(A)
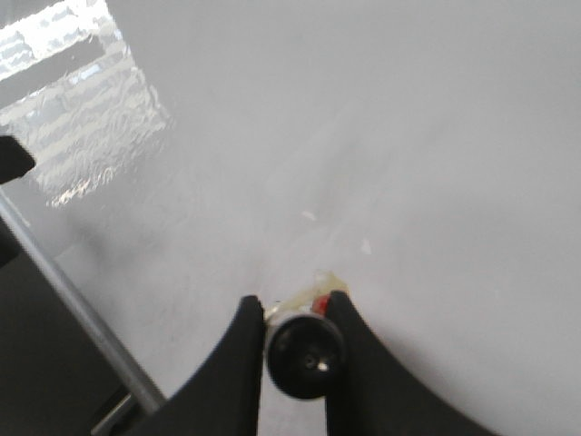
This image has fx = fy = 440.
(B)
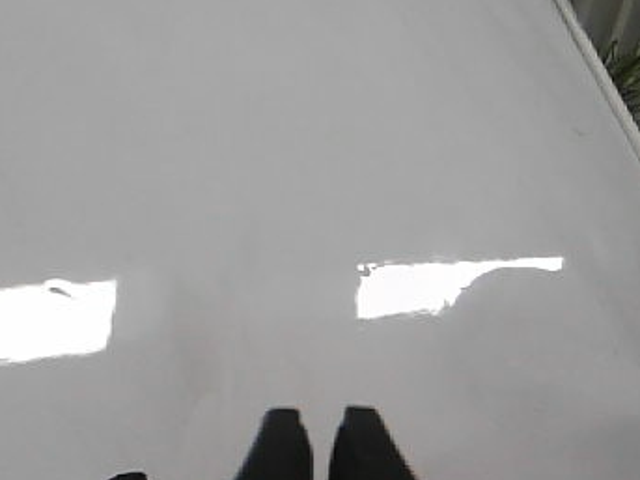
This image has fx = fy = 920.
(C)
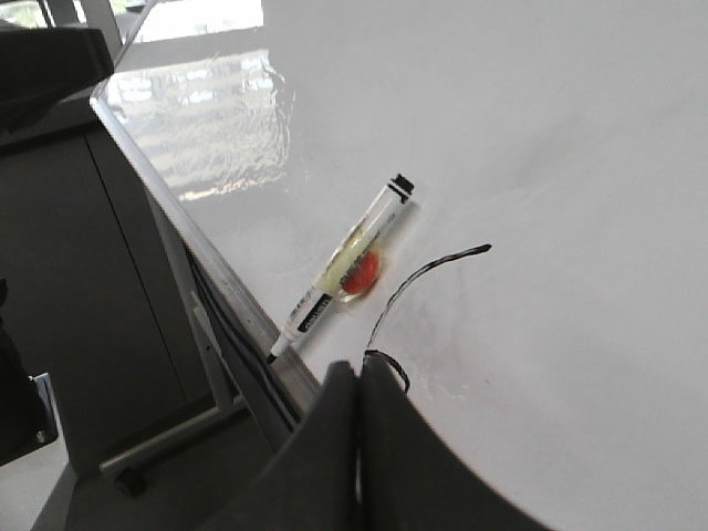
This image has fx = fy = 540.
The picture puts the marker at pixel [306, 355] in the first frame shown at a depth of 87 millimeters.
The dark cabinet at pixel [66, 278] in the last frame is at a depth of 995 millimeters.
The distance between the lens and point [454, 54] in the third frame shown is 355 millimeters.
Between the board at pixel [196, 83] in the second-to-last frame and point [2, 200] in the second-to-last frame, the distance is 122 millimeters.
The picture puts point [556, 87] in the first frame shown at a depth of 179 millimeters.
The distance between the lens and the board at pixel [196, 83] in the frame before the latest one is 409 millimeters.
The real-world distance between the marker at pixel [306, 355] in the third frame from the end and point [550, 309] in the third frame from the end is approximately 130 millimeters.
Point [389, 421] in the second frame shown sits 379 millimeters from the camera.
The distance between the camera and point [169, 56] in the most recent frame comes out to 698 millimeters.
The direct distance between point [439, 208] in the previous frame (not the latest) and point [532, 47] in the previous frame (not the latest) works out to 219 millimeters.
